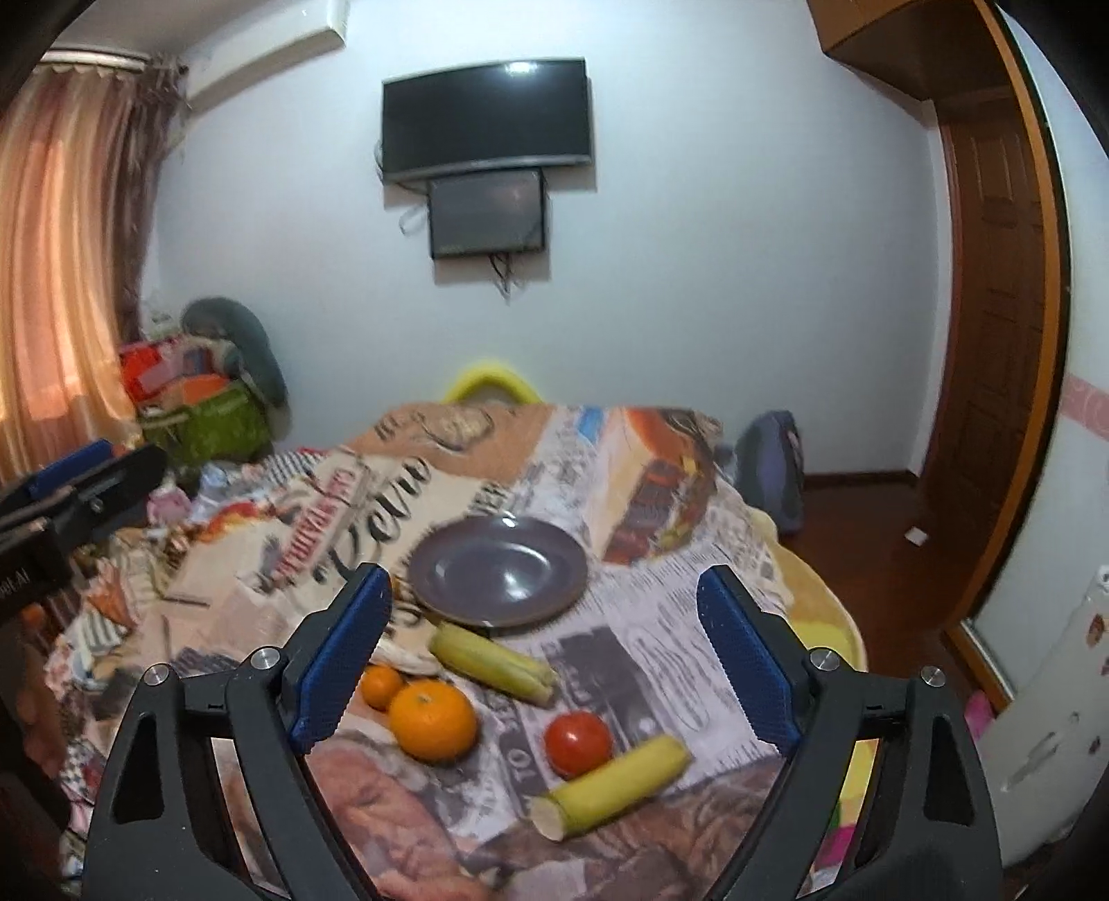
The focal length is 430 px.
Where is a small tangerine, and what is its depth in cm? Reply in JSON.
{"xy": [380, 686], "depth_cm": 28.8}
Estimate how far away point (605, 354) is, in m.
1.504
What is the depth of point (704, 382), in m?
1.528
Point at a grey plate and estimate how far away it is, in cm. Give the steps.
Pixel: (499, 572)
Endpoints: (407, 580), (588, 567)
Span in pixels = √((588 - 407)² + (580 - 567)²) = 181 px
True span ≈ 19.3 cm
Distance = focal length · true span / span in pixels = 430 · 19.3 / 181 = 45.9 cm
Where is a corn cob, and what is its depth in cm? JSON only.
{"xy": [492, 662], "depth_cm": 31.4}
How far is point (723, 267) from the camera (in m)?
1.343
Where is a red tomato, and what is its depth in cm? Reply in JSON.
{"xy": [579, 743], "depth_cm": 23.6}
